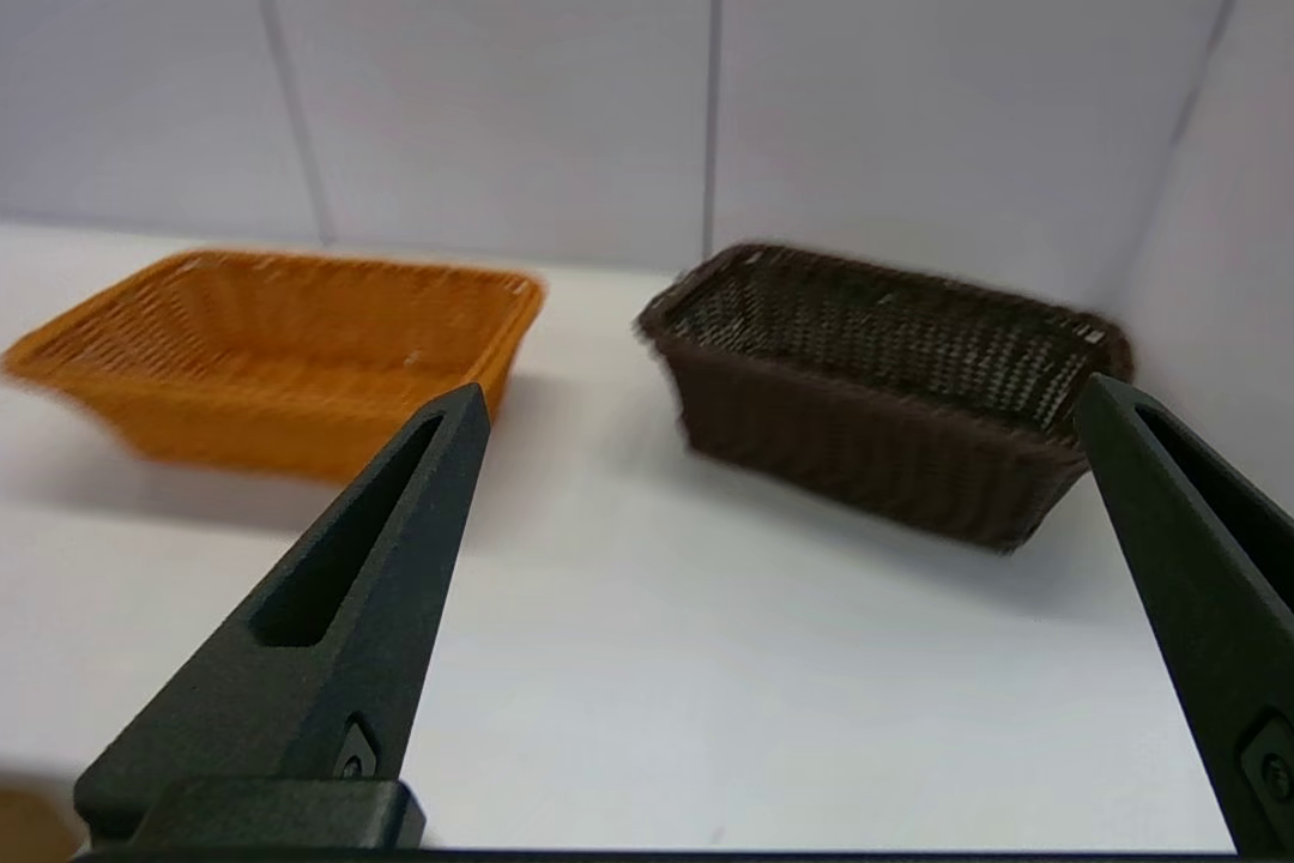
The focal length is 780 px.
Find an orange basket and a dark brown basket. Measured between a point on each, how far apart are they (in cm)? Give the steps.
Orange basket: at (253, 357), depth ~ 61.9 cm
Dark brown basket: at (892, 355), depth ~ 58.2 cm
Difference in the image plane ~ 50.4 cm
Depth difference = 61.9 - 58.2 = 3.7 cm
Distance = sqrt(difference in the image plane**2 + depth difference**2) = sqrt(50.4**2 + 3.7**2) = 50.5 cm
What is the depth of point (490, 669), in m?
0.384
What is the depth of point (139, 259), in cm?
78.9
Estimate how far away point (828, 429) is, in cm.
44.1
